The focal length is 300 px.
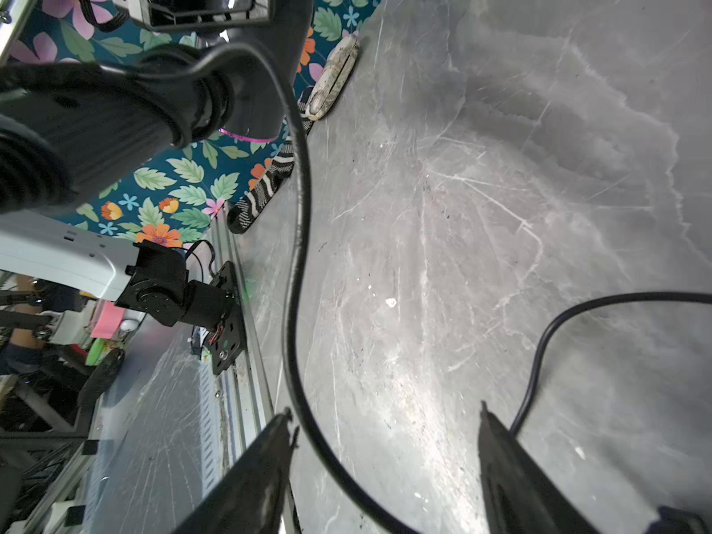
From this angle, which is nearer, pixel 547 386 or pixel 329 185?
pixel 547 386

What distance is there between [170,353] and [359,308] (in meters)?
0.49

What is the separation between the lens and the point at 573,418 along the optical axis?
0.18 m

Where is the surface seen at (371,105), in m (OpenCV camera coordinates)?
(0.026, -0.237, 0.465)

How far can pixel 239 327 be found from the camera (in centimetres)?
47.2

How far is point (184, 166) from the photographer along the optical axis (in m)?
0.67

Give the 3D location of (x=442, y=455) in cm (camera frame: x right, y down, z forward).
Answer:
(6.5, 12.8, 21.9)

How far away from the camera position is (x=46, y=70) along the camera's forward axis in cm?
11.1

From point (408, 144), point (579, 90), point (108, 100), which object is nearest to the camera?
point (108, 100)

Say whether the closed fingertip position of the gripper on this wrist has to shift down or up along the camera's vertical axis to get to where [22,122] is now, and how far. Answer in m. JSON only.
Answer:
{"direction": "up", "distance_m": 0.090}

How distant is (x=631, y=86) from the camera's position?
217 mm

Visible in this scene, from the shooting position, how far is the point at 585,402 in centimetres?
17.5

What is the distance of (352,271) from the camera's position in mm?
357

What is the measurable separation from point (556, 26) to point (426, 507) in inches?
16.53

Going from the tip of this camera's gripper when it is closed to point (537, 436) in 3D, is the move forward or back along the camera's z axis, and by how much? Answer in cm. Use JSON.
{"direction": "forward", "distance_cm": 8.9}

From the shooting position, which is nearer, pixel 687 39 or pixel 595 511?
pixel 595 511

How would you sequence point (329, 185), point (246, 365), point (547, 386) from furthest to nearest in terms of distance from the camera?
point (329, 185) > point (246, 365) > point (547, 386)

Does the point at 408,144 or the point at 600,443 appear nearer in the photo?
the point at 600,443

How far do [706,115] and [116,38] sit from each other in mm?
771

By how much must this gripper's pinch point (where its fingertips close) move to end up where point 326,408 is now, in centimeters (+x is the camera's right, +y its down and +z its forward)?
(-3.5, 8.6, 21.4)

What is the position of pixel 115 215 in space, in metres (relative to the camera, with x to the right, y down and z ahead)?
(-0.517, -0.106, 0.679)

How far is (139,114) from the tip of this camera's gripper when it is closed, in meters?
0.15

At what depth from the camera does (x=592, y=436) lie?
0.17m

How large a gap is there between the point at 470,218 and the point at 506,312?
0.298 ft

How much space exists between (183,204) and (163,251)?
31.8 cm

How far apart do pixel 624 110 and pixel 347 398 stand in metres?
0.33

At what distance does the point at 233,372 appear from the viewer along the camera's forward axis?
0.45 m
